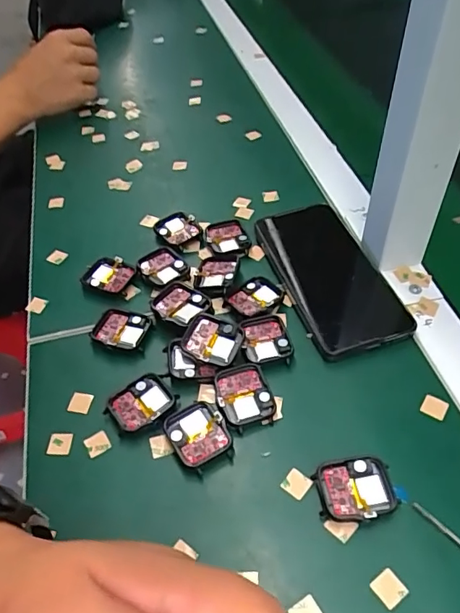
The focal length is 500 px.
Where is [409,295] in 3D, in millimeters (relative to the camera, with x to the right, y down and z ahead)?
(148, -9, 412)

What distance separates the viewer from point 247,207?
503mm

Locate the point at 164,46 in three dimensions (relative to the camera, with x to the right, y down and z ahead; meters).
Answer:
(-0.106, -0.419, 0.802)

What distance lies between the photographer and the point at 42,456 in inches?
13.28

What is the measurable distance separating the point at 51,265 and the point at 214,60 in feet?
1.548

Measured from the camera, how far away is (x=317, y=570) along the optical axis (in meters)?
0.281

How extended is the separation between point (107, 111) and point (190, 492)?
517mm

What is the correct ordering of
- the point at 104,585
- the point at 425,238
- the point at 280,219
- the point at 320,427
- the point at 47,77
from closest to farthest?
the point at 104,585
the point at 320,427
the point at 425,238
the point at 280,219
the point at 47,77

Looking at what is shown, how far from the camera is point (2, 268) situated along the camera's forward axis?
30.37 inches

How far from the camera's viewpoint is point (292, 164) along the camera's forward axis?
577mm

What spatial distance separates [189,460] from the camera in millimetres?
322

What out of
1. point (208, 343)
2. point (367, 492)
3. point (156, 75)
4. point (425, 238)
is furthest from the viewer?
point (156, 75)

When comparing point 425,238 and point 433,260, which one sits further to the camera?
point 433,260

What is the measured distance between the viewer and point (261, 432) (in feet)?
1.127

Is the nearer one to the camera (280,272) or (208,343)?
(208,343)

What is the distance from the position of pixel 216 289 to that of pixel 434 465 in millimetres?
208

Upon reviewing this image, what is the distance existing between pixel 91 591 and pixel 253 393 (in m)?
0.204

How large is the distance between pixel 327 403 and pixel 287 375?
3.5 centimetres

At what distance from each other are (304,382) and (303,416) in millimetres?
29

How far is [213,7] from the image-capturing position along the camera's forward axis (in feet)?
2.831

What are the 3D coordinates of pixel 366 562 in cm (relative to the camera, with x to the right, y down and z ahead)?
(7.8, 14.7, 28.3)

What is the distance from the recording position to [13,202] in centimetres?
78.3
